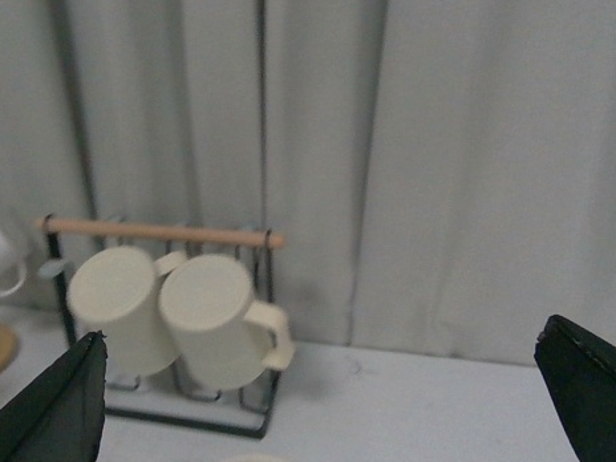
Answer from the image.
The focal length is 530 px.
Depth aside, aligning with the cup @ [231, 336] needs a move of 1.1 in to the left and 8.5 in down.
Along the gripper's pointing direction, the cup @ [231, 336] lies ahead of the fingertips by 9.1 in.
